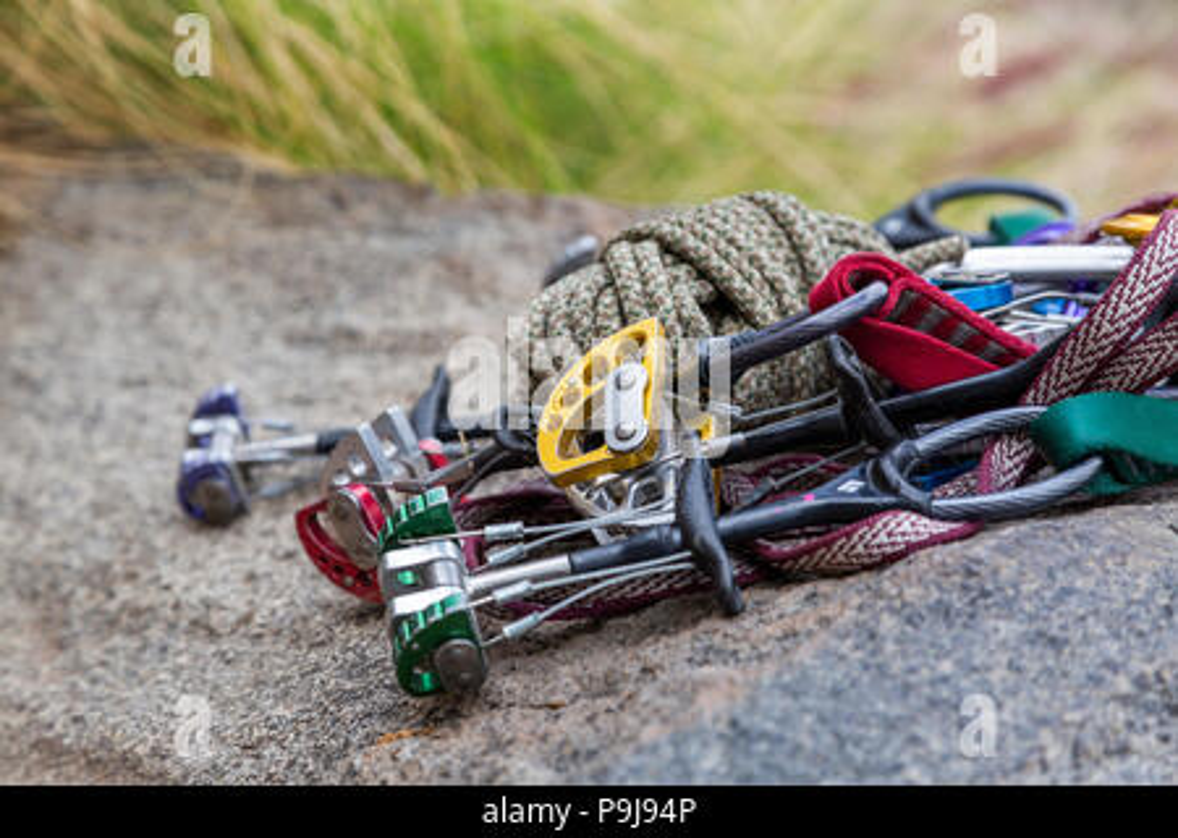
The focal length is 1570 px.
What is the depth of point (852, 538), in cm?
42.7
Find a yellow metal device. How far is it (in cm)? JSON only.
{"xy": [595, 415], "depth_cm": 45.1}
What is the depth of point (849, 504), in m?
0.43
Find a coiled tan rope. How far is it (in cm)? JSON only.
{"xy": [713, 286], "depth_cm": 49.5}
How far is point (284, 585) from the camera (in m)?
0.57
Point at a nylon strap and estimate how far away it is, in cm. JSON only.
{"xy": [917, 326], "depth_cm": 46.3}
